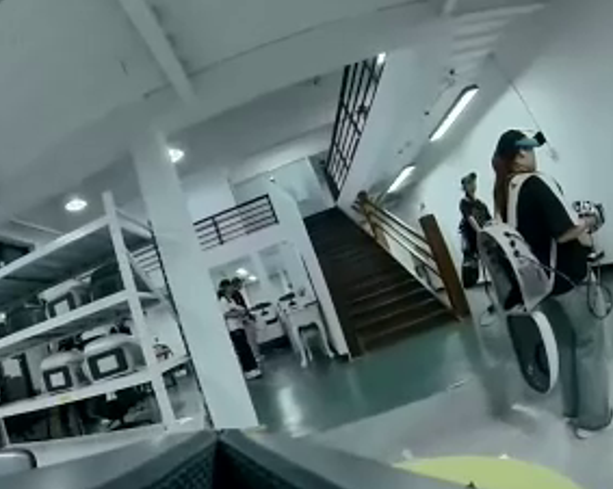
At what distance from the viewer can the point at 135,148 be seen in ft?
6.837

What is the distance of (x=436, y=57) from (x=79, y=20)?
3.051 m

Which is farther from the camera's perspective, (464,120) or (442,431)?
(464,120)

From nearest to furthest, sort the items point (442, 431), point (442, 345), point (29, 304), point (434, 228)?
point (29, 304), point (442, 431), point (442, 345), point (434, 228)

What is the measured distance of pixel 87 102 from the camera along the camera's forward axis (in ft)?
6.187

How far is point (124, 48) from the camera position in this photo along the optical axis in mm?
1662

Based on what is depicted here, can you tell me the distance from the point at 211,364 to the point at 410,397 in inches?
52.98

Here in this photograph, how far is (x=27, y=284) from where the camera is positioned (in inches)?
66.53

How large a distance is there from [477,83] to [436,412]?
377.5 centimetres

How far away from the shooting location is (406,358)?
119.95 inches

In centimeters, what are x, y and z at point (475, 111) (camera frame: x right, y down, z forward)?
(221.6, -169.8, 410.1)

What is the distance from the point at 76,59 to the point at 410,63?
2.876m

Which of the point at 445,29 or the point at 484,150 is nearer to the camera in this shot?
the point at 445,29

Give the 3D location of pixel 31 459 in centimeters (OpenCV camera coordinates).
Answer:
(-19.1, 15.9, 15.3)

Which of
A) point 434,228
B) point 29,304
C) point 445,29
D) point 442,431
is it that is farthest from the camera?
point 434,228

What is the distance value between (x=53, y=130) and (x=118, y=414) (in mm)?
2678

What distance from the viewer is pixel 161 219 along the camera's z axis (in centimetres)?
201.0

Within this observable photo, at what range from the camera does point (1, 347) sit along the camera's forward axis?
1.342m

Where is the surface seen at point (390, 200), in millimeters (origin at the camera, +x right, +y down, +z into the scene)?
(1317, -688, 5214)

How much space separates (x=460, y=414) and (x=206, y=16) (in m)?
2.968

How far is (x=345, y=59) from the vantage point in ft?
7.604

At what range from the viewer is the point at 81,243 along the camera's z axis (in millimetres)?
1549

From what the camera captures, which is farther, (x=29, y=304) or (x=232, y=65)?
(x=232, y=65)
